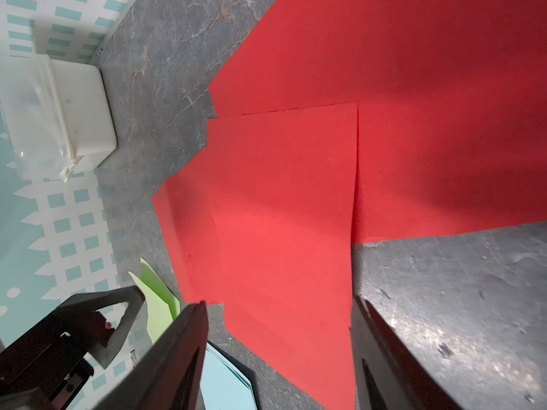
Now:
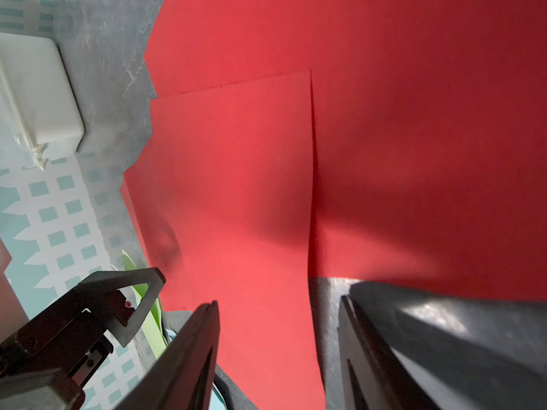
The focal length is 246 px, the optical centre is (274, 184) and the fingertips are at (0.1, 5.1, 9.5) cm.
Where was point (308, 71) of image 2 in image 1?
[355, 103]
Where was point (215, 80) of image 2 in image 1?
[277, 106]
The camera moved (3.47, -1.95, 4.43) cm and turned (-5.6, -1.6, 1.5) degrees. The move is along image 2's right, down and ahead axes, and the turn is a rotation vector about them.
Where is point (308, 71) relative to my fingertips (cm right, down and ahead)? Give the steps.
Match in image 1: (355, 103)
Lens distortion: small
With the camera's turn undone = (355, 103) rotated by (5.6, 1.6, -1.5) degrees = (363, 72)
Disparity in x = 363 - 308 = 55 px
Pixels from centre = 363 - 274 = 89 px
Depth = (focal length · move right - pixels from centre · move ahead) / disparity = (246 · 3.47 - 89 · 4.43) / 55 = (853.62 - 394.27) / 55 = 459.35 / 55 = 8.4 cm
Right of the camera ≈ 1.2 cm
Down from the camera ≈ -3.5 cm
Offset = (right, down, depth) - fingertips = (1.2, -3.5, 8.4) - (0.1, 5.1, 9.5) = (1.1, -8.6, -1.1) cm
Between the fingers? no
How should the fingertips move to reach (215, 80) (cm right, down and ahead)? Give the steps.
Match in image 1: (277, 106)
Lens distortion: small
With the camera's turn undone = (277, 106) rotated by (5.6, 1.6, -1.5) degrees = (282, 78)
Disparity in x = 282 - 215 = 67 px
Pixels from centre = 282 - 274 = 8 px
Depth = (focal length · move right - pixels from centre · move ahead) / disparity = (246 · 3.47 - 8 · 4.43) / 67 = (853.62 - 35.44) / 67 = 818.18 / 67 = 12.2 cm
Right of the camera ≈ -2.9 cm
Down from the camera ≈ -4.8 cm
Offset = (right, down, depth) - fingertips = (-2.9, -4.8, 12.2) - (0.1, 5.1, 9.5) = (-3.0, -9.9, 2.7) cm
Between the fingers? no
